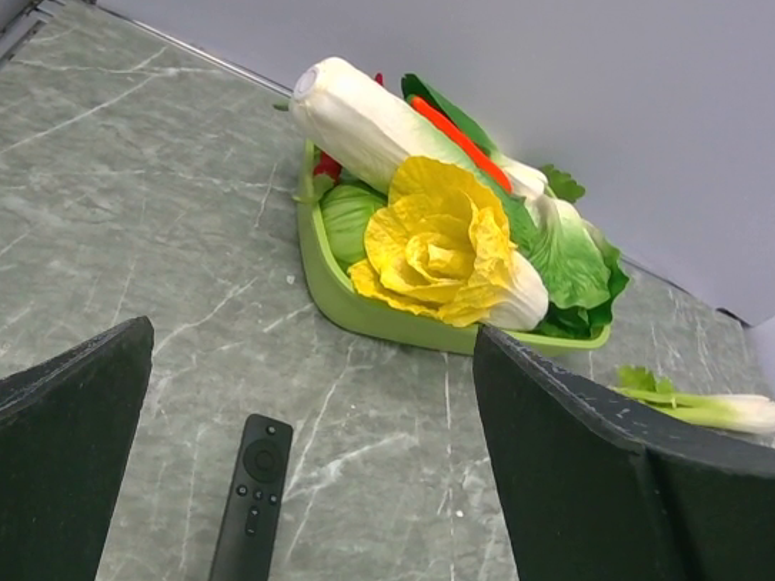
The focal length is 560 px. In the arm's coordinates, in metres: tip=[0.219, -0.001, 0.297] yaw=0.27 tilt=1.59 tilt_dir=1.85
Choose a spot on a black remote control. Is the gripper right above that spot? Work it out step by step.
Black remote control: at (240, 571)
Where the gripper would land: (119, 564)
Offset right in the picture ≈ 0.076 m
Offset up in the picture ≈ 0.003 m
Picture right, in the arm's axes = (cos(yaw), sin(yaw)) = (cos(0.27), sin(0.27)) = (0.964, 0.267)
Picture up, in the arm's axes = (-sin(yaw), cos(yaw)) = (-0.267, 0.964)
Move = offset right * picture right + offset up * picture up = 0.076 * (0.964, 0.267) + 0.003 * (-0.267, 0.964) = (0.072, 0.023) m
Goal = tip + move = (0.219, -0.001) + (0.072, 0.023) = (0.291, 0.022) m
Length of the move = sqrt(0.072^2 + 0.023^2) = 0.076 m
Lined up (within 0.02 m)? 0.076 >= 0.02, so no
